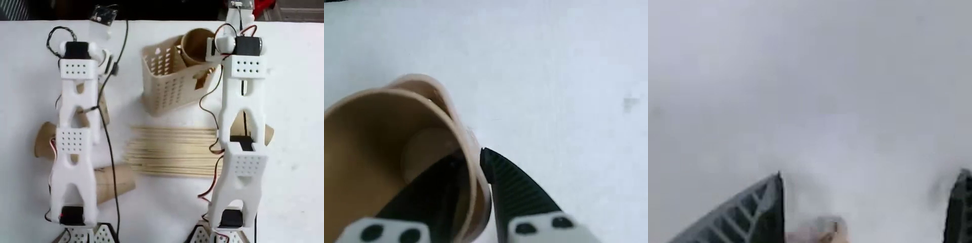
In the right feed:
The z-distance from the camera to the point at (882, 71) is 7.5 inches.
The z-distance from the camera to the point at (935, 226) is 7.5 inches.
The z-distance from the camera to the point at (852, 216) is 7.7 inches.
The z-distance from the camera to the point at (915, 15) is 7.4 inches.
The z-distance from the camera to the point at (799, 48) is 7.7 inches.
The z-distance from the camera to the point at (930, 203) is 7.5 inches.
